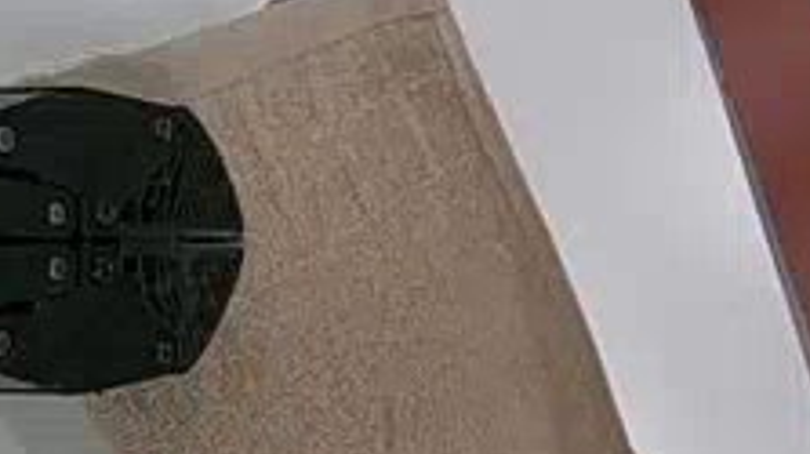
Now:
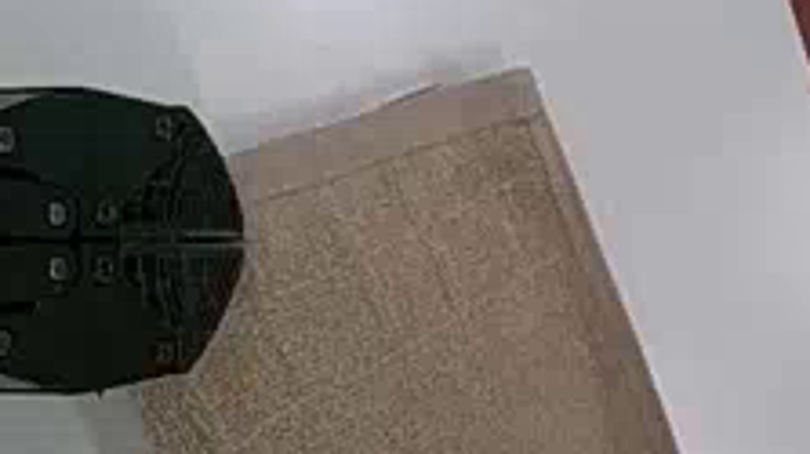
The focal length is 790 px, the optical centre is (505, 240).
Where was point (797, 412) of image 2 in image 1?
[641, 289]
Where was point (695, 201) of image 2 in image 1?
[515, 54]
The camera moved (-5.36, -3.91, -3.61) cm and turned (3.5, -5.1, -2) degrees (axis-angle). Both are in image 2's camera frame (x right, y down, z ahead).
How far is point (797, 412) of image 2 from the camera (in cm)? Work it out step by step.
In image 1: (641, 289)
Lens distortion: small
With the camera's turn undone = (641, 289) rotated by (-3.5, 5.1, 2) degrees = (713, 345)
Disparity in x = 713 - 797 = -84 px
Pixels from centre = 713 - 505 = 208 px
Depth = (focal length * move right - pixels from centre * move ahead) / disparity = (790 * (-5.36) - 208 * (-3.61)) / (-84) = (-4234.4 - (-750.88)) / (-84) = -3483.52 / (-84) = 41.5 cm
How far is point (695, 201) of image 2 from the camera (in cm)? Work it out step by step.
In image 1: (515, 54)
Lens distortion: small
With the camera's turn undone = (515, 54) rotated by (-3.5, 5.1, 2) degrees = (591, 105)
Disparity in x = 591 - 695 = -104 px
Pixels from centre = 591 - 505 = 86 px
Depth = (focal length * move right - pixels from centre * move ahead) / disparity = (790 * (-5.36) - 86 * (-3.61)) / (-104) = (-4234.4 - (-310.46)) / (-104) = -3923.94 / (-104) = 37.7 cm
